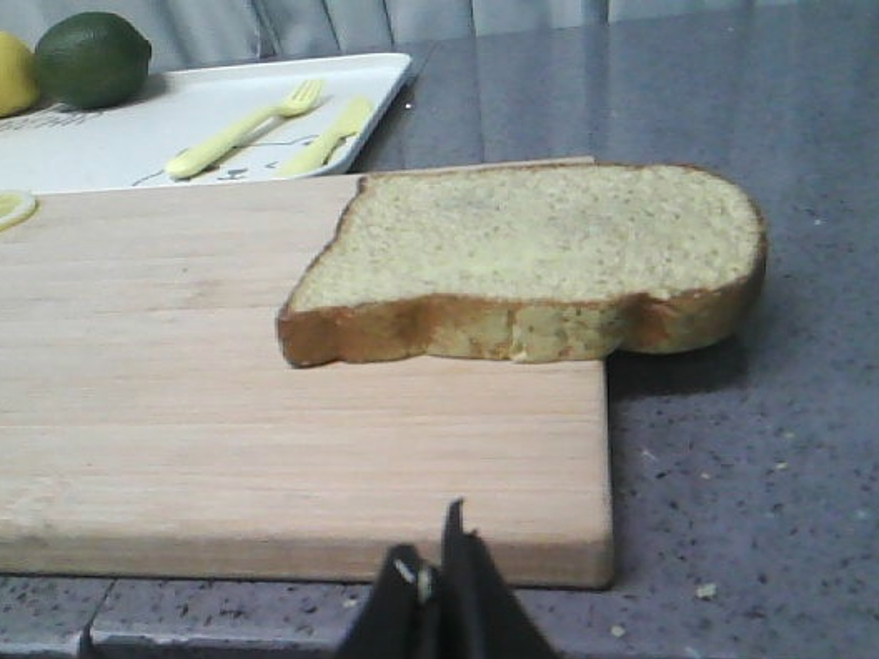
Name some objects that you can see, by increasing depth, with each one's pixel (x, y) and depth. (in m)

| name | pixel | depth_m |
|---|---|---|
| bread slice | [535, 263] | 0.250 |
| yellow plastic fork | [197, 158] | 0.463 |
| yellow plastic knife | [357, 113] | 0.514 |

